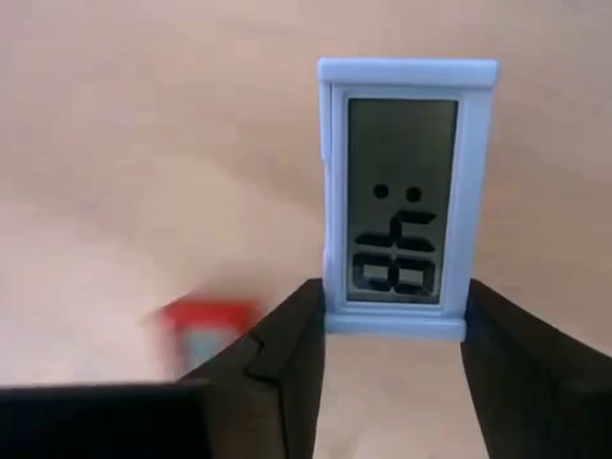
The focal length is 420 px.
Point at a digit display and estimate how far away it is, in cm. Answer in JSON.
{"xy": [399, 128], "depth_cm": 8.2}
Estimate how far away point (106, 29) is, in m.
0.141
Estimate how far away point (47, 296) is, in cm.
17.6
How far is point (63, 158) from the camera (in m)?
0.158
